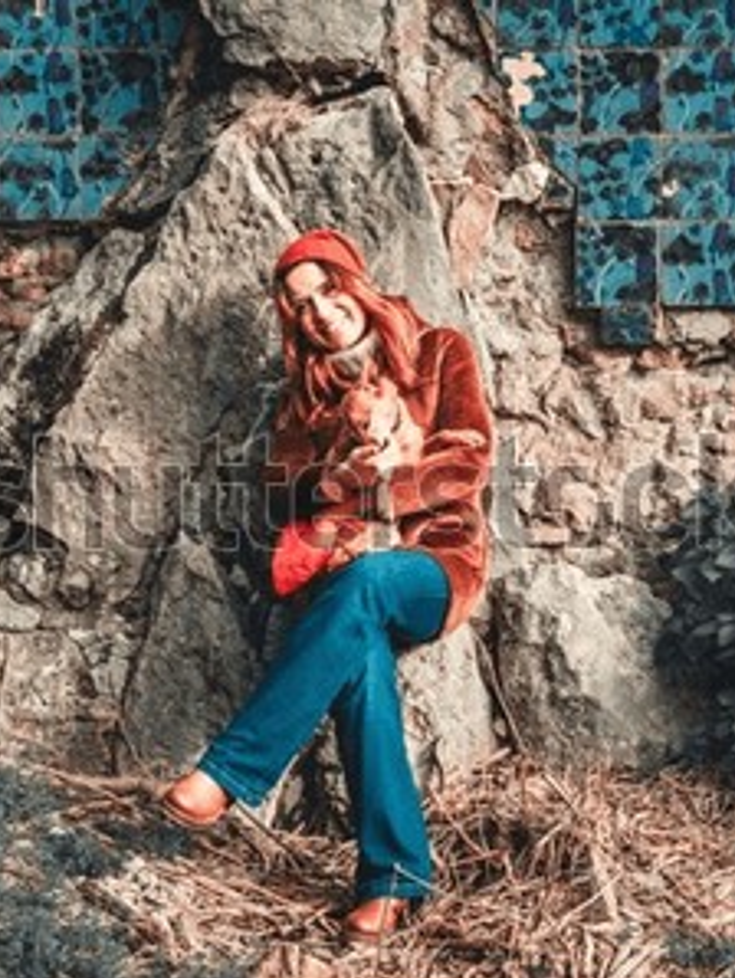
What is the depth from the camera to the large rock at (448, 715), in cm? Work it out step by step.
Edges: (437, 642), (462, 779)
Actual size across the view ≈ 34.8 cm
Size in pixels = √((462 − 437)² + (779 − 642)²) = 139 px
Focal length ≈ 2170 px
Depth = focal length × actual size / size in pixels = 2170 × 34.8 / 139 = 543.3 cm
